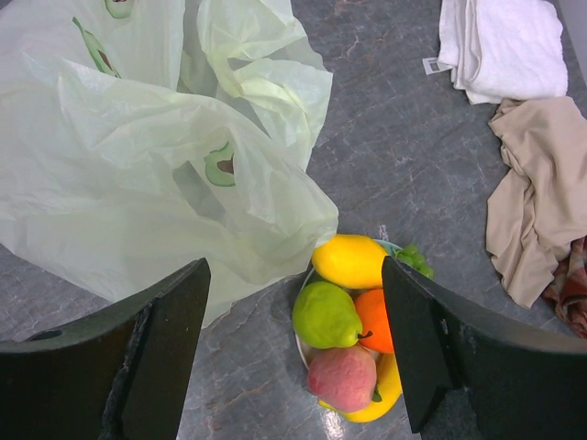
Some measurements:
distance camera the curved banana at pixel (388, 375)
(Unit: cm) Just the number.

43.2

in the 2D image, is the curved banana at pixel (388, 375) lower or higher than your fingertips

lower

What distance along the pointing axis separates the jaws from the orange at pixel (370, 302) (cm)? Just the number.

11.0

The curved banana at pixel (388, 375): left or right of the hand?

right

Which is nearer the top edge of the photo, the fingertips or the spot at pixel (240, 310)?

the fingertips

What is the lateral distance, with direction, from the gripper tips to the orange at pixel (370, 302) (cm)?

right: 8.4

